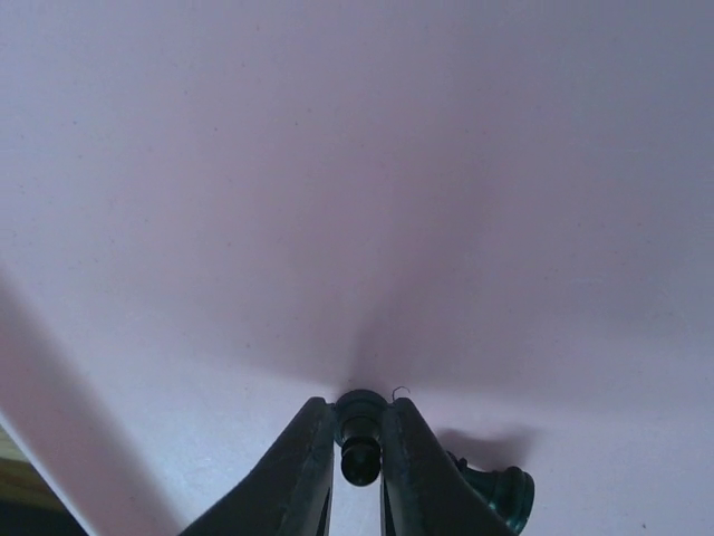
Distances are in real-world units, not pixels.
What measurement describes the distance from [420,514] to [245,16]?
99mm

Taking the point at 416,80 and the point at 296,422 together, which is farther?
the point at 416,80

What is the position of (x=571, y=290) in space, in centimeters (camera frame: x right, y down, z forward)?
(5.1, 0.6, 10.3)

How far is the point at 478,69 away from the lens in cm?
9.5

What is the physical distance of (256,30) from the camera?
0.311ft

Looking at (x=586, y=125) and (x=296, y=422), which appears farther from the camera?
(x=586, y=125)

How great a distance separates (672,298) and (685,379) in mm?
21

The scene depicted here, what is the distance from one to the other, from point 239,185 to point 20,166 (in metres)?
0.051

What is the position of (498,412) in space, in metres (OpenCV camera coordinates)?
(0.035, 0.036, 0.109)

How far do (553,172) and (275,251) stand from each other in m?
0.067

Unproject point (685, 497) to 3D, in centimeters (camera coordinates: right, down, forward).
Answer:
(8.4, 5.9, 11.1)

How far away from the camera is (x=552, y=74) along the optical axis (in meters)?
0.095

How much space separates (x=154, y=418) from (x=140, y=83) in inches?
3.17

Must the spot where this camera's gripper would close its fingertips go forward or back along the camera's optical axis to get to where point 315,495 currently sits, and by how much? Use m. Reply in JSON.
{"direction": "back", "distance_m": 0.030}

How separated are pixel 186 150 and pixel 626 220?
4.03 inches

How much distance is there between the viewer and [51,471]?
0.329 ft

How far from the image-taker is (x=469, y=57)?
95 mm

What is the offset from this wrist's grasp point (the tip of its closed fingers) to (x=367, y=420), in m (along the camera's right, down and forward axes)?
(0.001, 0.001, 0.003)

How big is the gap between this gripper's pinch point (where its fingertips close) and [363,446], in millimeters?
6

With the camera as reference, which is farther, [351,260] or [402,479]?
[351,260]

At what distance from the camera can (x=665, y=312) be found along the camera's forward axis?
0.339ft

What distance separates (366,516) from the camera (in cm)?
11.4

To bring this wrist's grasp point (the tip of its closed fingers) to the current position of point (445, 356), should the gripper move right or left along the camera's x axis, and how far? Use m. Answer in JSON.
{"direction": "right", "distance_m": 0.020}

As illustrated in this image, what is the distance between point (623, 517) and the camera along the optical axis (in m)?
0.113

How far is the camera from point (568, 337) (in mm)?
105
